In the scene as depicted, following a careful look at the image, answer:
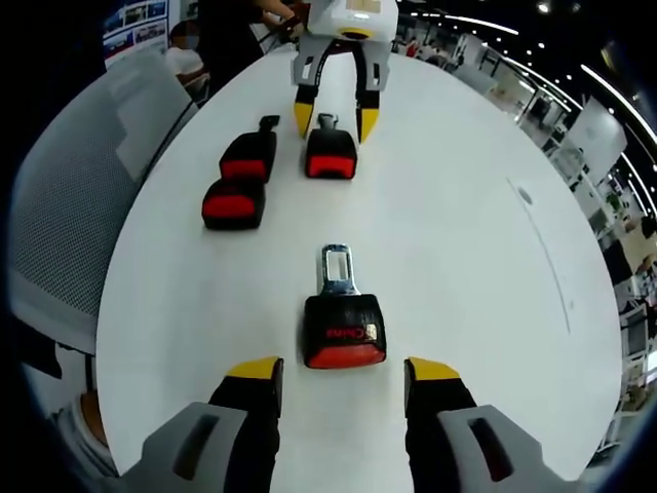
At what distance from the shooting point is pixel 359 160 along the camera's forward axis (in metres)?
0.24

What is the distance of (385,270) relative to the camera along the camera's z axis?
0.574ft

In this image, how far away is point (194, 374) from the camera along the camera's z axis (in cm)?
11.7

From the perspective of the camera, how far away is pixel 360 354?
0.387 ft

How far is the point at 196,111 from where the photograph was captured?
0.29 m

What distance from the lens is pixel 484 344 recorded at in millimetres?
151

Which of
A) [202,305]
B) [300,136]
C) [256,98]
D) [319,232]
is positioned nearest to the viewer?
[202,305]

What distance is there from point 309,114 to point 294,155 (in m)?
0.05

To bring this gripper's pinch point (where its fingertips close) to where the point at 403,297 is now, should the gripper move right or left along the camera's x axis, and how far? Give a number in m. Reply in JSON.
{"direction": "right", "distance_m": 0.051}

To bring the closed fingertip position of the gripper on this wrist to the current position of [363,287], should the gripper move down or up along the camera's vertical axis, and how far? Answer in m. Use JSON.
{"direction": "up", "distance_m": 0.038}

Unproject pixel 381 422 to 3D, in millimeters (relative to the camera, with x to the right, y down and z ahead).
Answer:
(32, 117, 118)

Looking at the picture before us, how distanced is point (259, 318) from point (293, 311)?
2.5cm

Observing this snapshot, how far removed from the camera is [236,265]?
0.531 ft

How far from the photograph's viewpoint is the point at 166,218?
175 mm

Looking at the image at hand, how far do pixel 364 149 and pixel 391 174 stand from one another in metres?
0.05

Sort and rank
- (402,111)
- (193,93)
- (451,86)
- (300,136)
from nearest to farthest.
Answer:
1. (300,136)
2. (402,111)
3. (451,86)
4. (193,93)

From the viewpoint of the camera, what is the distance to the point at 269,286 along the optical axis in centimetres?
15.8

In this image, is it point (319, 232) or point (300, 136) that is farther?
point (300, 136)

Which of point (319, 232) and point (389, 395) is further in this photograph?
point (319, 232)

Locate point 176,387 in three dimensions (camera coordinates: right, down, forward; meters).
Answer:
(-0.119, 0.099, 0.108)

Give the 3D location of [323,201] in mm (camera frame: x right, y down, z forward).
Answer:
(-11, -51, 202)

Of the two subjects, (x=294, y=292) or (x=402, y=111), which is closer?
(x=294, y=292)

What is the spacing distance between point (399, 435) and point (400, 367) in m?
0.06

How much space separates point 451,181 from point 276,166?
221mm

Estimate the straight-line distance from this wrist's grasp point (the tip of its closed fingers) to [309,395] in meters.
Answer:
0.04

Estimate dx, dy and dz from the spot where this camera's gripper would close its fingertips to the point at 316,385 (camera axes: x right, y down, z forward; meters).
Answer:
(-0.016, 0.025, 0.002)

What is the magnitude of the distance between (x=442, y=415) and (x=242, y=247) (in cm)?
17.4
